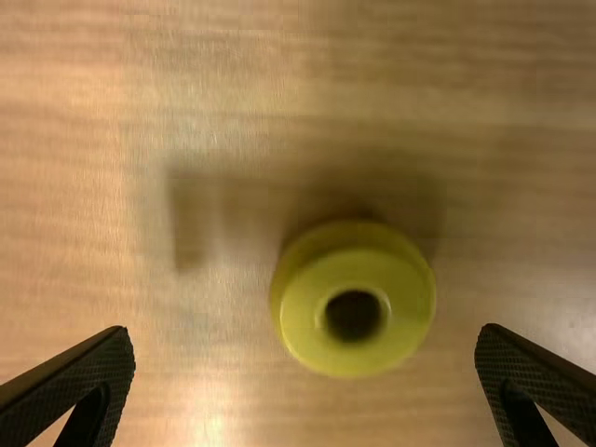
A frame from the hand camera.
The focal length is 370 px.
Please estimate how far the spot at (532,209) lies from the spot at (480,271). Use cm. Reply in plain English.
My estimate is 2.5 cm.
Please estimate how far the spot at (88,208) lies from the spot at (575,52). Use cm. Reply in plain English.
My estimate is 14.3 cm.
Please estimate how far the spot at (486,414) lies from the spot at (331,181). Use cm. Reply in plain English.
My estimate is 11.6 cm.
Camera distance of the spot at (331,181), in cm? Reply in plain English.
10.7 cm from the camera.
